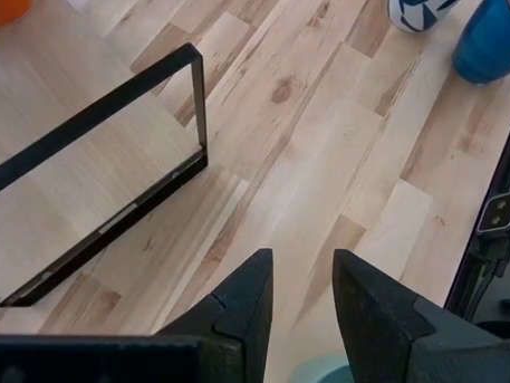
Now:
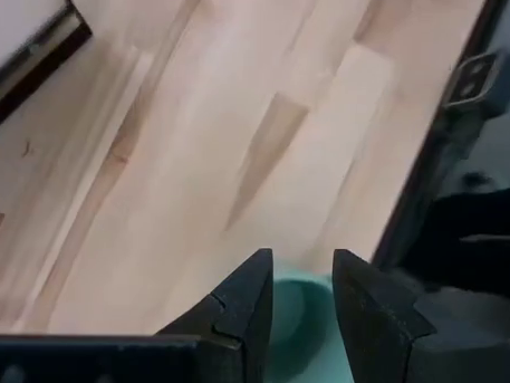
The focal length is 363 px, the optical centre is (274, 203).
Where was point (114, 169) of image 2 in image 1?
[210, 266]
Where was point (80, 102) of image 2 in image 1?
[192, 213]
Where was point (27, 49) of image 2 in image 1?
[170, 175]
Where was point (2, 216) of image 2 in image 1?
[120, 297]
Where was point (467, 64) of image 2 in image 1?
[492, 200]
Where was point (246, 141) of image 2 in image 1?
[315, 251]
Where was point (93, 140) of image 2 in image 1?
[197, 242]
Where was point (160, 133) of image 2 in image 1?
[248, 240]
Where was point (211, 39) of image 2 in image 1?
[292, 173]
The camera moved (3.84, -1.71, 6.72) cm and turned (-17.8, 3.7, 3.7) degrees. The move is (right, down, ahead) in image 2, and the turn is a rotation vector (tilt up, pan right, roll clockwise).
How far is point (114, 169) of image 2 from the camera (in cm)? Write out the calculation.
Match in image 1: (210, 266)
Lens distortion: small
With the camera's turn undone = (210, 266) rotated by (17.8, -3.7, -3.7) degrees = (186, 157)
Disparity in x = 186 - 114 = 72 px
Pixels from centre = 186 - 274 = -88 px
Depth = (focal length × move right - pixels from centre × move ahead) / disparity = (363 × 3.84 - (-88) × 6.72) / 72 = (1393.92 - (-591.36)) / 72 = 1985.28 / 72 = 27.6 cm
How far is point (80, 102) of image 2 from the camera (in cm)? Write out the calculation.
Match in image 1: (192, 213)
Lens distortion: small
With the camera's turn undone = (192, 213) rotated by (17.8, -3.7, -3.7) degrees = (160, 103)
Disparity in x = 160 - 80 = 80 px
Pixels from centre = 160 - 274 = -114 px
Depth = (focal length × move right - pixels from centre × move ahead) / disparity = (363 × 3.84 - (-114) × 6.72) / 80 = (1393.92 - (-766.08)) / 80 = 2160 / 80 = 27.0 cm
